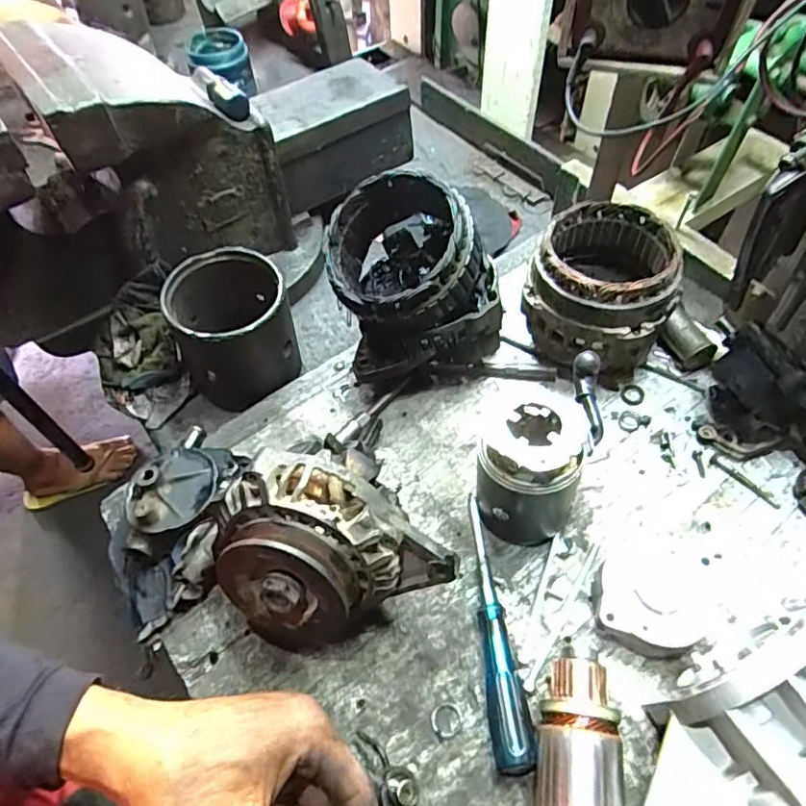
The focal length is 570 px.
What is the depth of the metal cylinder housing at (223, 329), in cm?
55.4
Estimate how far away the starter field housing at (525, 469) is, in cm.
44.1
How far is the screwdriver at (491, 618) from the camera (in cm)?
42.1
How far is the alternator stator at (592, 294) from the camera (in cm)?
53.5
